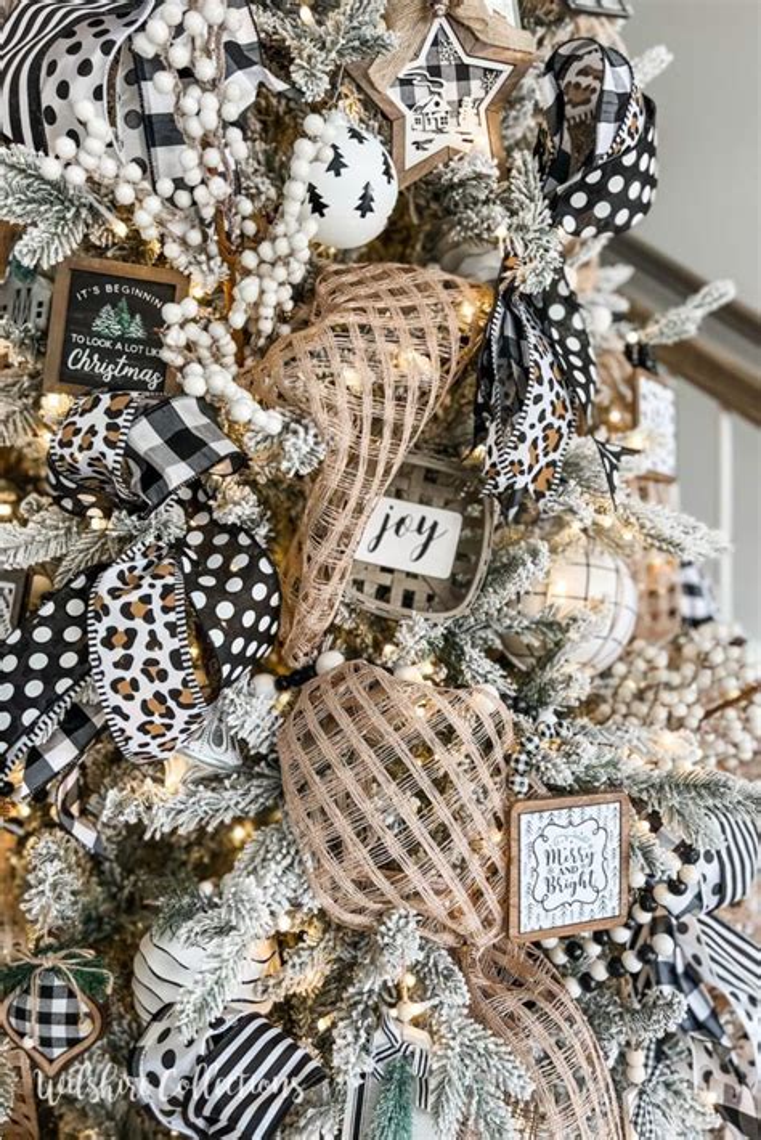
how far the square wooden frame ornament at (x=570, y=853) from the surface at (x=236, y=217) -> approx. 58 centimetres
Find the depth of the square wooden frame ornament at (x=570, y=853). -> approx. 122 centimetres
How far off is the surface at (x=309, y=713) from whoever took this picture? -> approx. 122 centimetres
